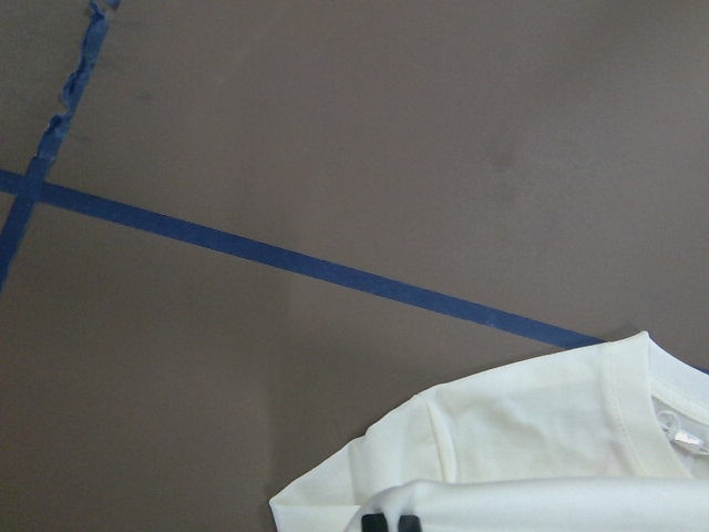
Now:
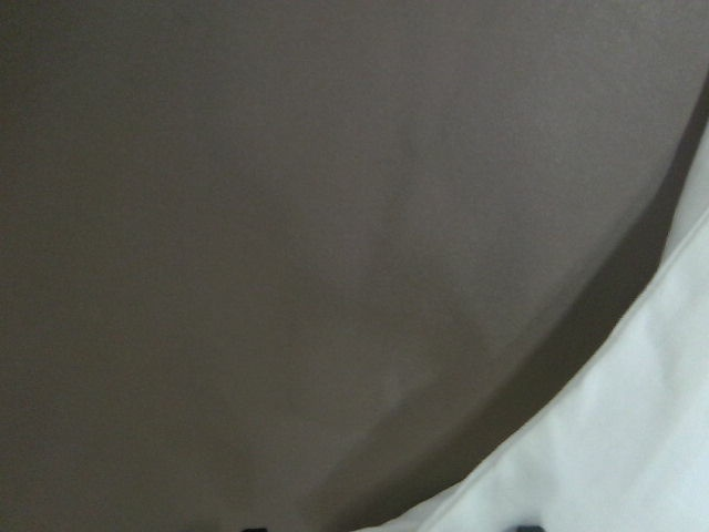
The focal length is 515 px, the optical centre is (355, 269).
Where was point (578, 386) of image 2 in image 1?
out of view
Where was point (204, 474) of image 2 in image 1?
out of view
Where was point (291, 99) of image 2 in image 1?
out of view
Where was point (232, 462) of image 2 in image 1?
out of view
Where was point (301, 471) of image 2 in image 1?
out of view
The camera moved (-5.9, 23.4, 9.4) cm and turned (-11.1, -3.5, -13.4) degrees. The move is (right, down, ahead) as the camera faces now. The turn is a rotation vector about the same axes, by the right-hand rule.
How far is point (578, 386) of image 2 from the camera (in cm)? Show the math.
Same point in image 1: out of view, so can't triangulate
Estimated depth ≈ 17.5 cm
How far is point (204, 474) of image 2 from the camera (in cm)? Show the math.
Same point in image 1: out of view, so can't triangulate
Estimated depth ≈ 16.4 cm
